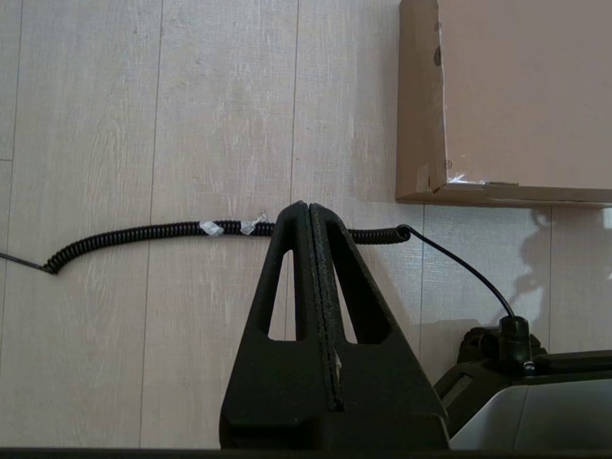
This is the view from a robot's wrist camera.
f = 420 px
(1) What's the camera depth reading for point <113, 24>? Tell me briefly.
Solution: Somewhere near 56.0 cm.
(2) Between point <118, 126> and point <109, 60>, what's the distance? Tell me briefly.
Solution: Around 9.3 cm, point to point.
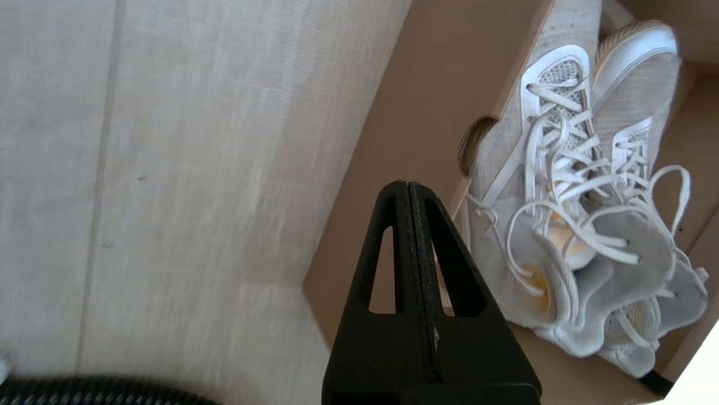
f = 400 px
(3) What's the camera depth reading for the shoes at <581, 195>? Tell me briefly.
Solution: Somewhere near 27.1 cm.
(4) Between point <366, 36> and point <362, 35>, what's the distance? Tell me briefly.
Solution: Around 0.3 cm, point to point.
